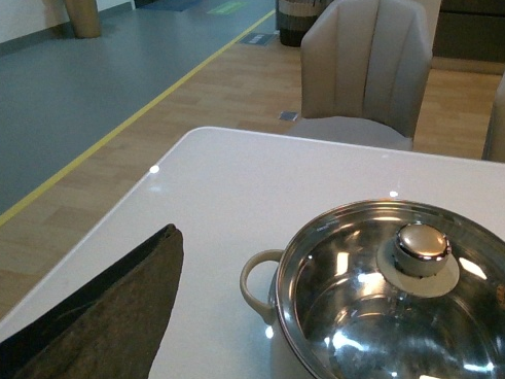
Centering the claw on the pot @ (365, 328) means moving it five centimetres to the right and twenty-nine centimetres down.
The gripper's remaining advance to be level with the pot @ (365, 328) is twenty centimetres.
